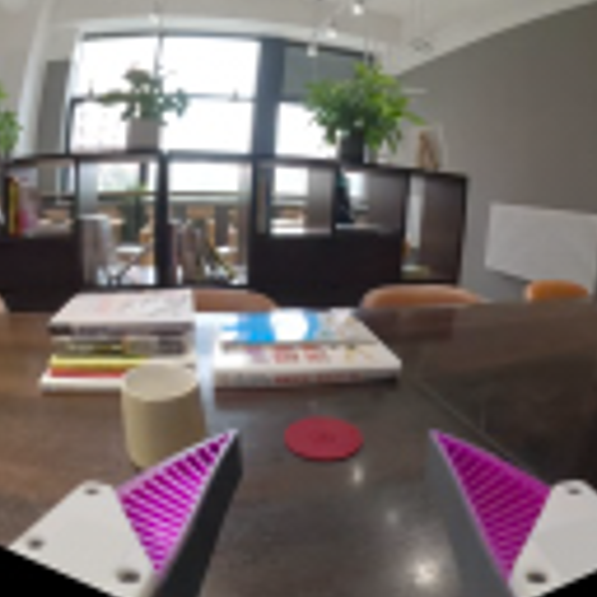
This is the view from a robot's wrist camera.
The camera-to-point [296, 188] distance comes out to six hundred one centimetres.
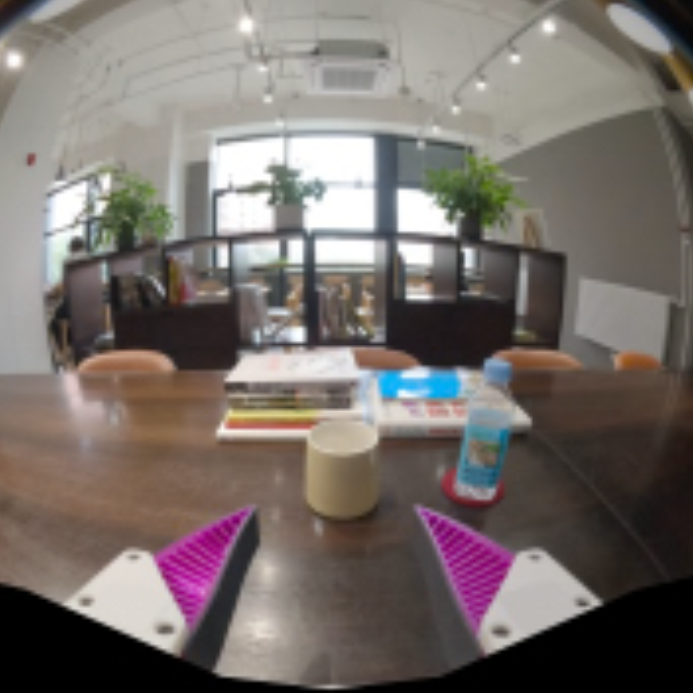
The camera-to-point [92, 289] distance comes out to one hundred eighty-one centimetres.
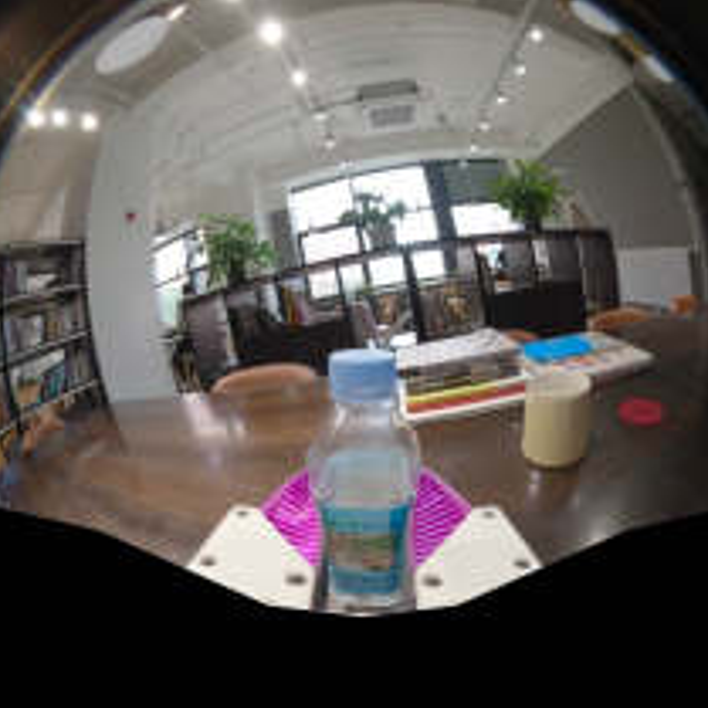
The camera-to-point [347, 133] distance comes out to four hundred fifty centimetres.
